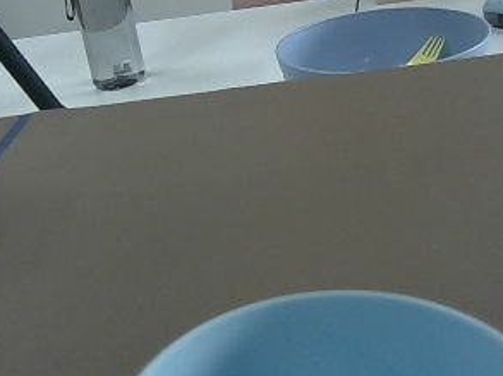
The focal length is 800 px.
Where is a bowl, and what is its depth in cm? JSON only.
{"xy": [378, 38], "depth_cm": 81.0}
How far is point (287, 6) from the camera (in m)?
1.278
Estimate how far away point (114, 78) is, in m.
1.003
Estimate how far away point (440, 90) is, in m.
0.580
